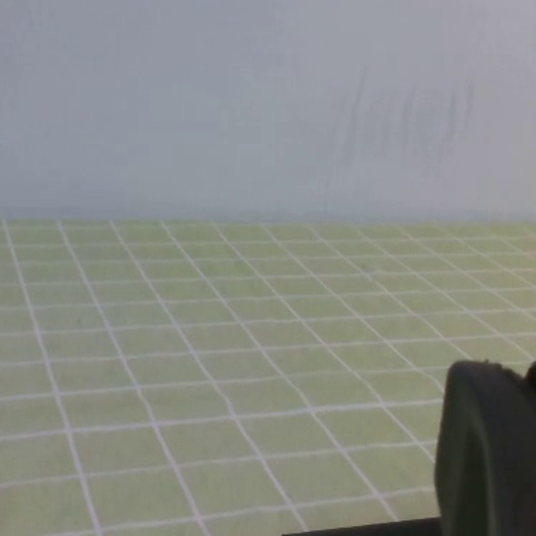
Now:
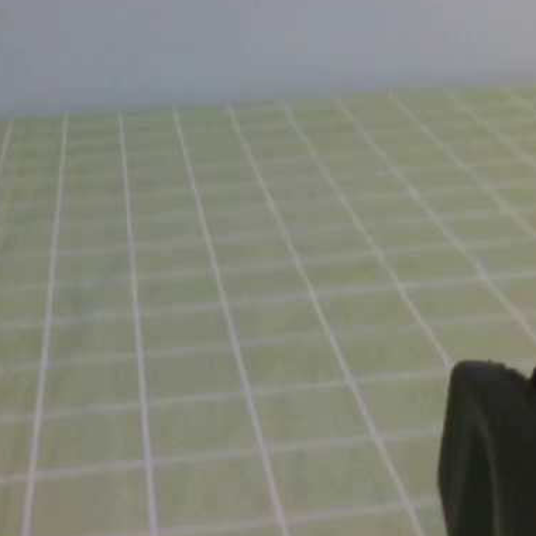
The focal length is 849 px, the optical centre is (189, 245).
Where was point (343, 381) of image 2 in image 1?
[90, 529]
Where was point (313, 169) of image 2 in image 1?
[83, 296]
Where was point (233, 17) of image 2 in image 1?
[13, 137]
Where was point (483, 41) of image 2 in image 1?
[247, 182]
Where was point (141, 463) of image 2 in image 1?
out of view
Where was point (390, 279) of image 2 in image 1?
[146, 417]
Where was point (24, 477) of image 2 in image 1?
out of view
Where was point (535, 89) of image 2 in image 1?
[291, 230]
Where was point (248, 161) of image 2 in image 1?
[18, 282]
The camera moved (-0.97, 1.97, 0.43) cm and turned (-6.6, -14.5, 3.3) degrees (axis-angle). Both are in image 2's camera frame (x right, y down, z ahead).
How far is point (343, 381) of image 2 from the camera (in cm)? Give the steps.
Same point in image 1: (90, 529)
Lens distortion: small
Without the rotation = (90, 529) rotated by (6.6, 14.5, -3.3) degrees = (319, 423)
Parallax in y = 423 - 381 = 42 px
Pixels from centre = 423 - 245 = 178 px
Depth = (focal length · move down - pixels from centre · move ahead) / parallax = (849 · 1.97 - 178 · 0.43) / 42 = (1672.53 - 76.54) / 42 = 1595.99 / 42 = 38.0 cm
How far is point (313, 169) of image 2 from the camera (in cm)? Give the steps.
Same point in image 1: (83, 296)
Lens distortion: small
Without the rotation = (83, 296) rotated by (6.6, 14.5, -3.3) degrees = (299, 197)
Parallax in y = 197 - 169 = 28 px
Pixels from centre = 197 - 245 = -48 px
Depth = (focal length · move down - pixels from centre · move ahead) / parallax = (849 · 1.97 - (-48) · 0.43) / 28 = (1672.53 - (-20.64)) / 28 = 1693.17 / 28 = 60.5 cm
